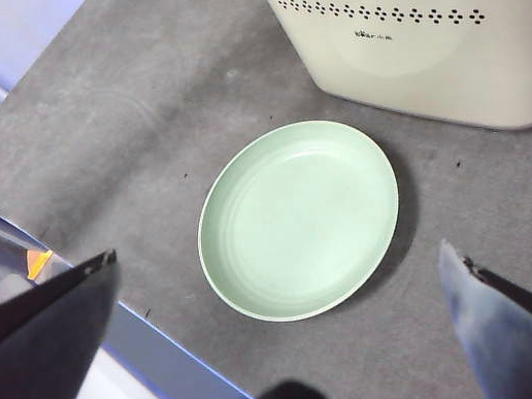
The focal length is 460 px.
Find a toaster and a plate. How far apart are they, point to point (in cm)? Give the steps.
Toaster: pixel (467, 27), depth ≈ 30.6 cm
Plate: pixel (300, 212), depth ≈ 44.4 cm
Offset in the image plane ≈ 17.0 cm
Depth offset = 44.4 - 30.6 = 13.8 cm
Distance = √(offset in the image plane² + depth offset²) = √(17.0² + 13.8²) = 21.9 cm
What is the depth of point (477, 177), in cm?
39.5
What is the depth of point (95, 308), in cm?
11.3
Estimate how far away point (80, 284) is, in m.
0.106
